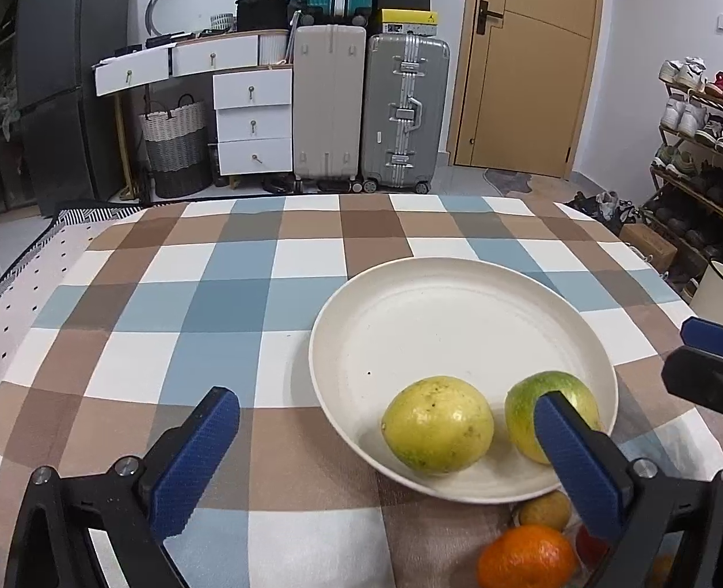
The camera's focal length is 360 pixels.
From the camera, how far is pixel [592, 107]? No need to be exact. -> 214 centimeters.
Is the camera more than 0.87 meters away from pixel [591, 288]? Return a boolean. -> false
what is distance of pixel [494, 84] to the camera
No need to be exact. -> About 203 centimeters.
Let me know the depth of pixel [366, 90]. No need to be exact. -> It's about 147 centimeters away.
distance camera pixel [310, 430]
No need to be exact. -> Maybe 21 centimeters.
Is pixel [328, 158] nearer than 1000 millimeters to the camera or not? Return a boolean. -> false
